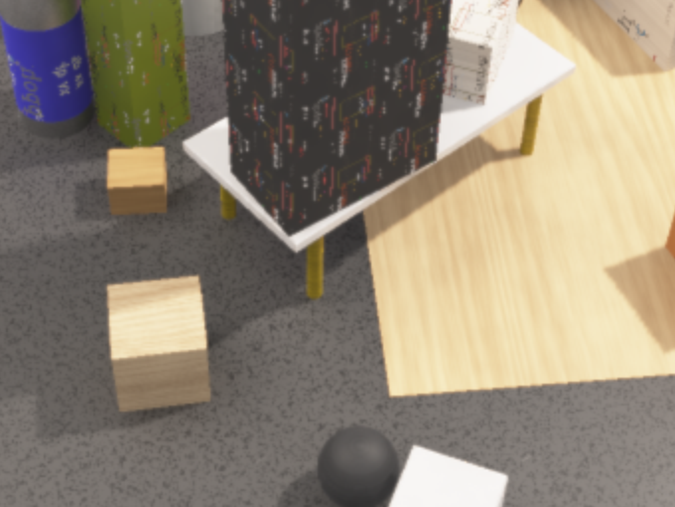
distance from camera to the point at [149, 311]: 78.5 centimetres
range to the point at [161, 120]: 92.3 centimetres
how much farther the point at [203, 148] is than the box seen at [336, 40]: 13.0 centimetres
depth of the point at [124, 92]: 89.0 centimetres
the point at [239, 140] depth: 78.7 centimetres
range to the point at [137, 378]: 78.1 centimetres
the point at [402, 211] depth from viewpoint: 89.8 centimetres
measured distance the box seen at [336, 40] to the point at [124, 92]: 22.9 centimetres
